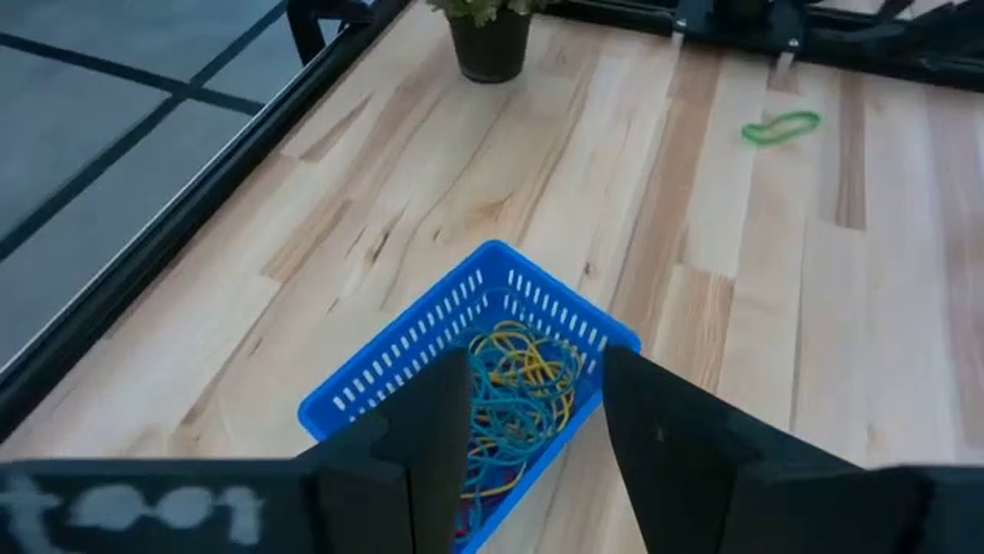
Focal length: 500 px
find the forward offset of the blue basket located at (534, 300) from the fingertips along the approach axis
Answer in centimetres. A rough figure will do. Number only.
19
